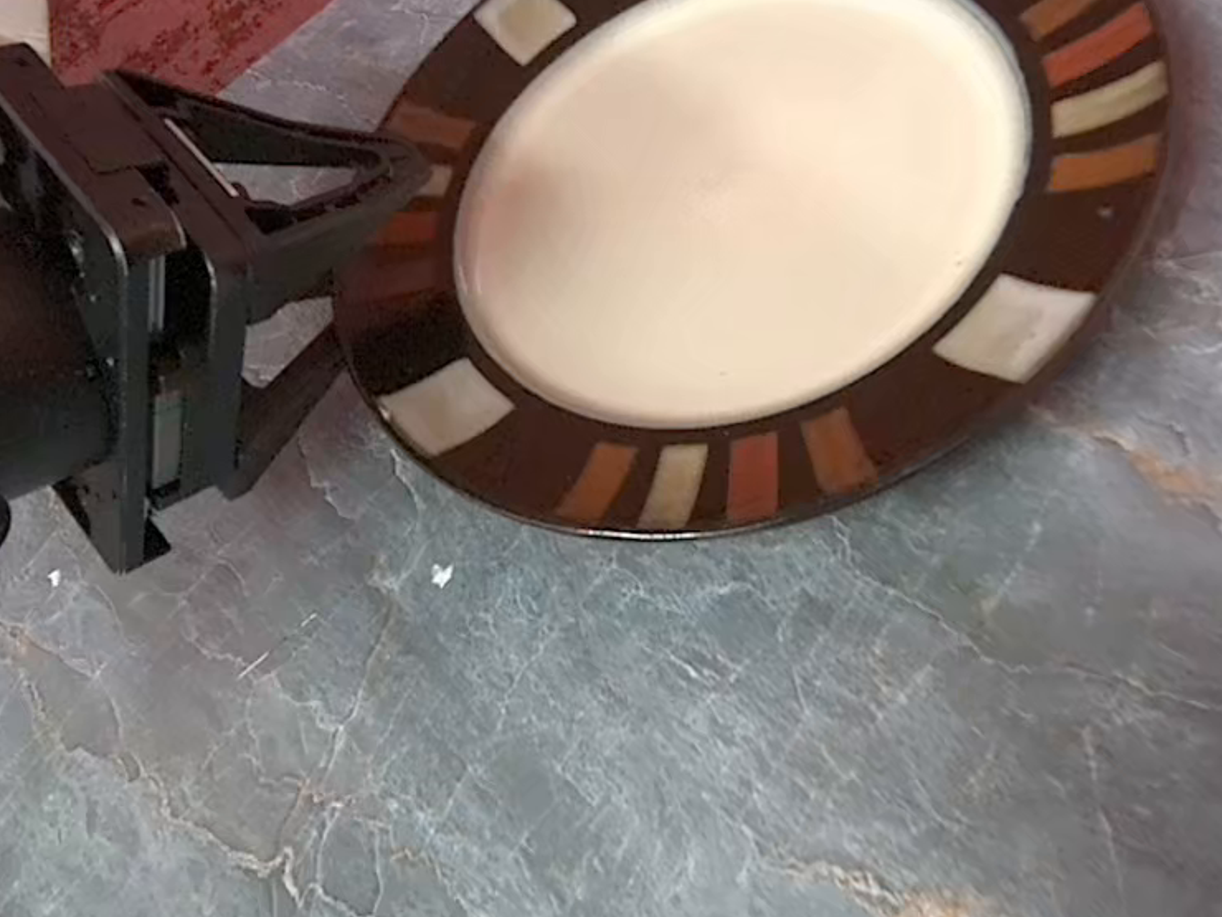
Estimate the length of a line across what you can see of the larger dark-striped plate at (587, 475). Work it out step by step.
Real size ≈ 21.5 cm
Edges: (366, 391), (1144, 1)
Size in the image = √((1144 − 366)² + (391 − 1)²) = 870 px
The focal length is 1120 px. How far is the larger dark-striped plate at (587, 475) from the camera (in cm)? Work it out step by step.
Distance from the camera = focal length × real size ÷ size in the image = 1120 × 21.5 ÷ 870 = 27.7 cm
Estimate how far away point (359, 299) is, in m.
0.312
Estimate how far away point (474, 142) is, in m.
0.339
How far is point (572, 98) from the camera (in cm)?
34.1
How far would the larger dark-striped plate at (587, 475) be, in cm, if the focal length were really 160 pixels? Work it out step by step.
Distance from the camera = focal length × real size ÷ size in the image = 160 × 21.5 ÷ 870 = 4.0 cm
